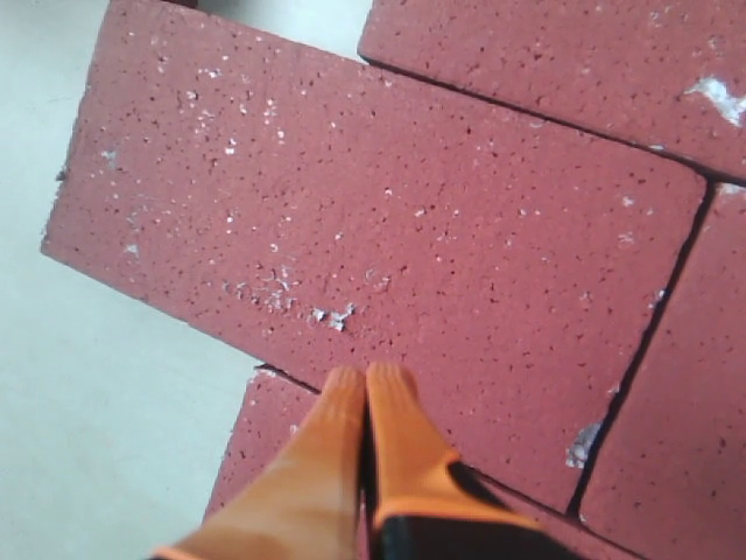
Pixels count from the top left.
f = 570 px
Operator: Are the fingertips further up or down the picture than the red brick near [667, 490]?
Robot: up
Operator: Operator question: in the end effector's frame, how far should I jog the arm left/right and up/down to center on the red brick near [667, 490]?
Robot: 93 millimeters right, then 60 millimeters down
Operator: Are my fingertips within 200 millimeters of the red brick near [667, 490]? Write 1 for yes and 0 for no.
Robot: 1
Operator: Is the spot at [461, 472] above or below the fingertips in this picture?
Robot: below
